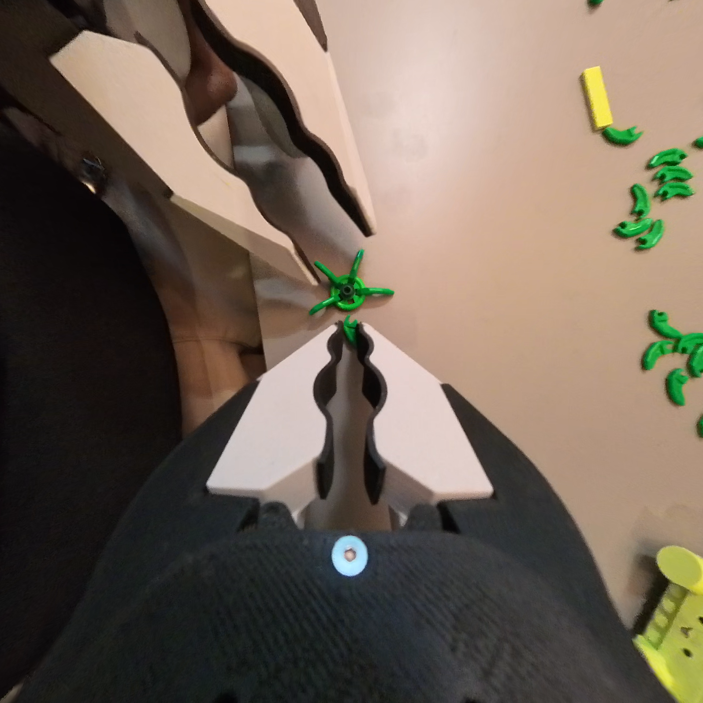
depth of the spot at (233, 441)
Answer in centimetres.
Depth: 7.5 centimeters.
between the spot at (145, 144) and the spot at (655, 3) which is further from camera
The spot at (655, 3), I'd say.
How far back from the lens is the spot at (315, 509) in centimetres?
It's about 15.7 centimeters away.
Determine the distance from the spot at (655, 3) to the spot at (145, 144). Answer in centimetres.
Straight line: 27.1 centimeters.
Is the spot at (21, 355) further away from the camera than the spot at (155, 432)?
no
What's the depth to the spot at (255, 364) in centimetres?
It's 17.7 centimeters away.
